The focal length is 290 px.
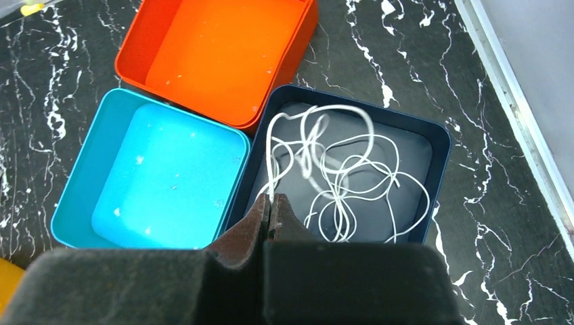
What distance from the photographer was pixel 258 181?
348mm

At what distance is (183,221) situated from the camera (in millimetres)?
357

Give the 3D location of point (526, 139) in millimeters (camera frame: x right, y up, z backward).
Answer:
(259, 28, -314)

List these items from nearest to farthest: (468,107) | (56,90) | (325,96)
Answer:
1. (325,96)
2. (468,107)
3. (56,90)

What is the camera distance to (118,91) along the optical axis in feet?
1.076

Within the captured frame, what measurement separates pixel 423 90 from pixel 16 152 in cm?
54.4

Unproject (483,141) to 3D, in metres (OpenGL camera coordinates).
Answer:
(0.215, 0.026, -0.318)

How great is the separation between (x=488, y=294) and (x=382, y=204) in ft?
0.459

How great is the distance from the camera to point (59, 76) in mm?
410

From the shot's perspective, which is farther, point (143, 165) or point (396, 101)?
point (143, 165)

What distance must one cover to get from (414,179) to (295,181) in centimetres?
12.8

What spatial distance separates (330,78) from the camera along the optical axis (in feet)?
1.152

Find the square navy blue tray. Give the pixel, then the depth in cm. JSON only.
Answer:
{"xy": [412, 149], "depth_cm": 32.5}

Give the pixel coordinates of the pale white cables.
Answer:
(324,169)

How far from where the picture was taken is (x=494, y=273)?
0.995ft

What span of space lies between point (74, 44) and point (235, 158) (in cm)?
29.6

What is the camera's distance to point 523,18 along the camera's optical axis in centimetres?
31.3

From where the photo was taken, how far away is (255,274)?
52 millimetres

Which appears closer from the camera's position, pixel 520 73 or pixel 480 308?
pixel 480 308
